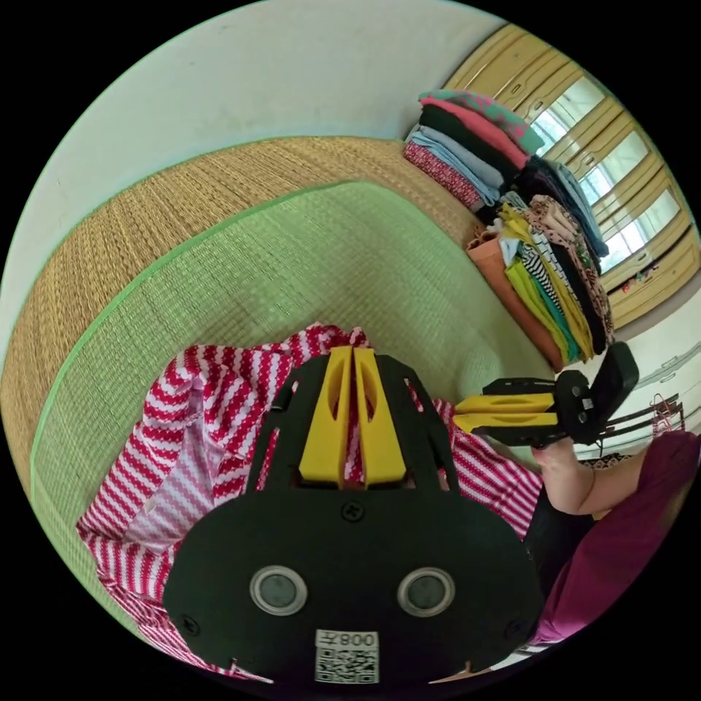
1. Work out how far the point at (391, 328) is from the camera's viewpoint. Tell me briefly.
It's roughly 282 mm from the lens.
2. Of the two, the point at (406, 230) and the point at (239, 270), which is closest to the camera? Tell me briefly.
It looks like the point at (239, 270) is nearer.
3. Calculate the distance from the point at (391, 328) to the point at (506, 254). Tell me briefly.
Close to 397 mm.
4. Work out whether the point at (209, 212) or the point at (506, 254) is the more distant one. Tell me briefly.
The point at (506, 254), by depth.
5. How far does the camera sit from the point at (299, 310)? Tell me briefly.
Looks like 239 mm.
6. At what distance from the camera does the point at (321, 260) appear? Tell me briefly.
About 274 mm.
7. The point at (406, 230) from the point at (239, 270), distance? Tell me briefly.
Somewhere around 344 mm.
